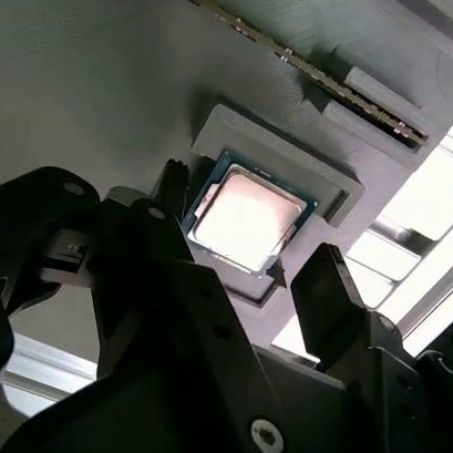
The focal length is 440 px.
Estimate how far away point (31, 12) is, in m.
0.130
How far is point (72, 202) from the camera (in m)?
0.101
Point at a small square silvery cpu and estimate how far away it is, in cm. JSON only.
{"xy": [245, 215], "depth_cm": 15.0}
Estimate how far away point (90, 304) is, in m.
0.188
